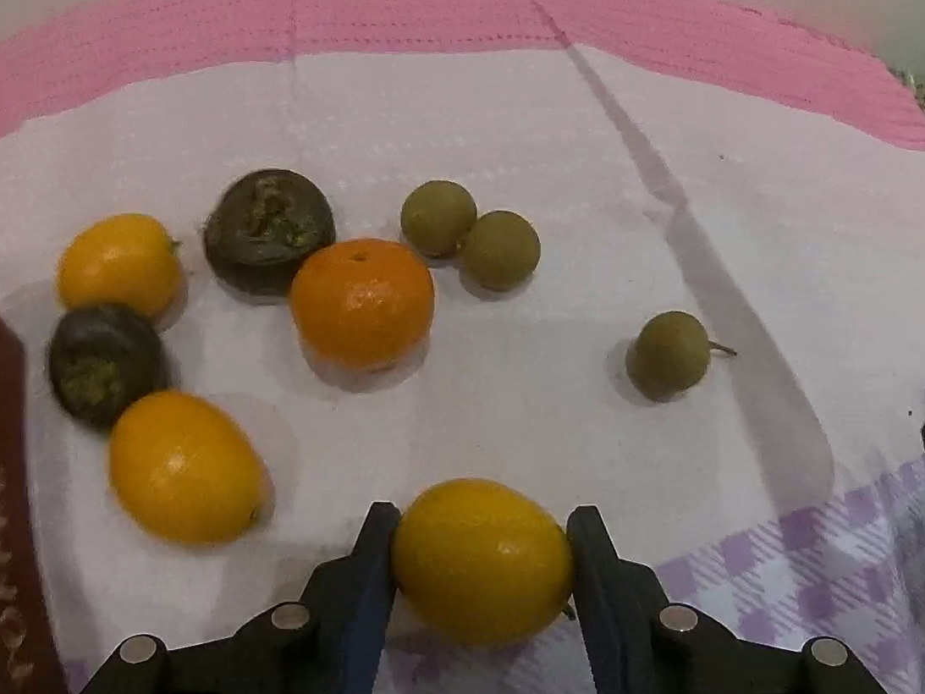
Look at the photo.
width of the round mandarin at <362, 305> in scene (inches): 1.5
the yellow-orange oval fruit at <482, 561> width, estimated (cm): 3.6
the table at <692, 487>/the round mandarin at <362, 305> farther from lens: table
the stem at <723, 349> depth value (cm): 17.1
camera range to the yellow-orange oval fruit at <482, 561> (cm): 9.3
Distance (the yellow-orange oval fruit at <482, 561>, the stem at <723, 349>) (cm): 12.4
